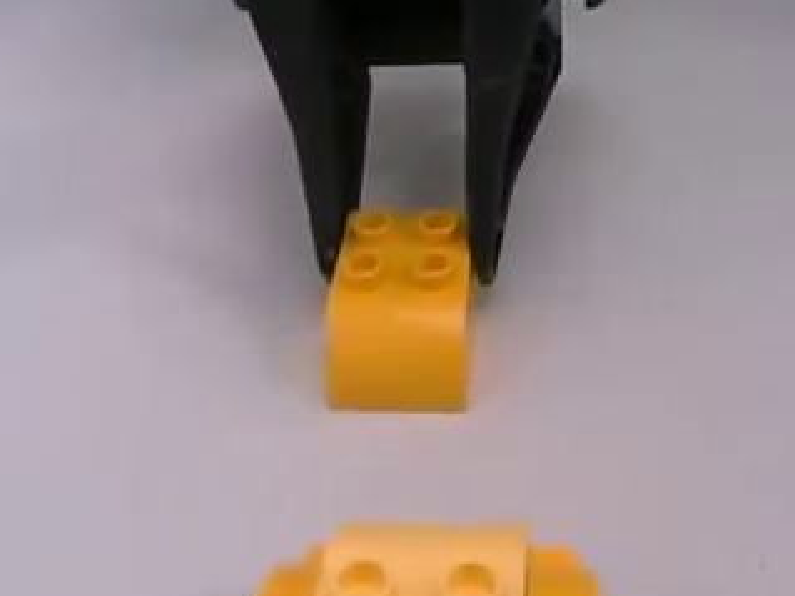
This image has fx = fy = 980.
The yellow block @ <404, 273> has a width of 3.1 cm.
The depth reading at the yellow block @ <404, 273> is 22.3 cm.
